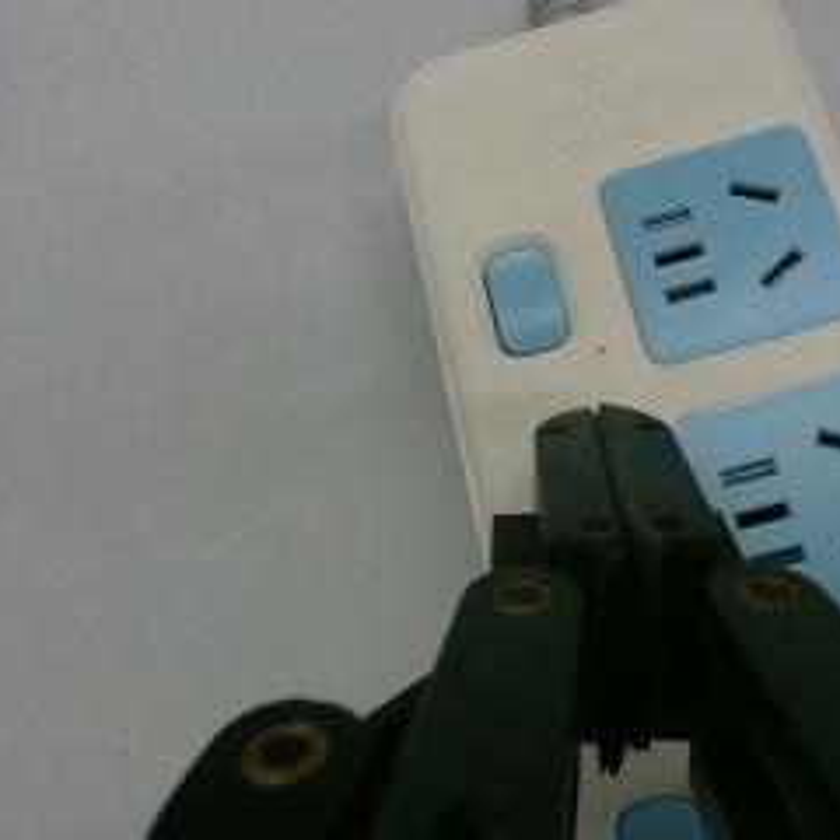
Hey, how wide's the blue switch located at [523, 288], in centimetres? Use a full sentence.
The true width of the blue switch located at [523, 288] is 1.1 cm.
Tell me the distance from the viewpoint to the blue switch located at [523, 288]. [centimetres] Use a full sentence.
The distance from the camera to the blue switch located at [523, 288] is 12.1 cm.
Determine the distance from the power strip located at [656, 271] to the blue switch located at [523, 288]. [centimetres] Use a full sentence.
A string stretched from the power strip located at [656, 271] to the blue switch located at [523, 288] would measure 2.1 cm.
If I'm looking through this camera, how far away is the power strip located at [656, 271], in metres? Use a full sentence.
The distance from the camera to the power strip located at [656, 271] is 0.118 m.
